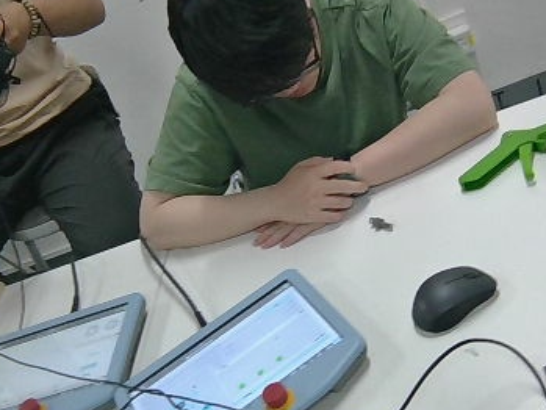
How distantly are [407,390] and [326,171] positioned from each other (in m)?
0.40

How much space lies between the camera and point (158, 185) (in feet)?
4.03

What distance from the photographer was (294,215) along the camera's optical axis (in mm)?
1100

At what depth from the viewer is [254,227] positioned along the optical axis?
1158 mm

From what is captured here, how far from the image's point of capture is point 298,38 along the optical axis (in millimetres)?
995

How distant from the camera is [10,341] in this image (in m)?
1.18

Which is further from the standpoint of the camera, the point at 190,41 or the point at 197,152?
the point at 197,152

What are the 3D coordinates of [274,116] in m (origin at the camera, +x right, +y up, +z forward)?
(0.003, 0.148, 1.219)

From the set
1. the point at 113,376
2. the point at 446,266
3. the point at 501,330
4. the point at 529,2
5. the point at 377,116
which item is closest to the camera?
the point at 501,330

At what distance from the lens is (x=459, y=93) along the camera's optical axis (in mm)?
1099

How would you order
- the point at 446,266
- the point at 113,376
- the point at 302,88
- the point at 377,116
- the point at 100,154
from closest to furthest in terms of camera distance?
1. the point at 446,266
2. the point at 113,376
3. the point at 302,88
4. the point at 377,116
5. the point at 100,154

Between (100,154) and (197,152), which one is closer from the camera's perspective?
(197,152)

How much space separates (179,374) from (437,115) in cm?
53.8

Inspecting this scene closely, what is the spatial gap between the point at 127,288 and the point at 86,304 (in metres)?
0.07

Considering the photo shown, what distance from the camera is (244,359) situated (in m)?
0.90

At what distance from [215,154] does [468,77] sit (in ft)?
1.42

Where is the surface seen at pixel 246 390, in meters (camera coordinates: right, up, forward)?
(-0.032, -0.221, 0.858)

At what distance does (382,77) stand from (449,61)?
116mm

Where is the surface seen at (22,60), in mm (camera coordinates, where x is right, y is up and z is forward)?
(-538, 311, 1589)

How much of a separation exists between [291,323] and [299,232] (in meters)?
0.22

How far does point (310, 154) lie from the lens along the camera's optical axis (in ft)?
4.12

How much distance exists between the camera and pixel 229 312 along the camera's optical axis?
98.3cm

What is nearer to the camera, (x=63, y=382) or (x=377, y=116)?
(x=63, y=382)
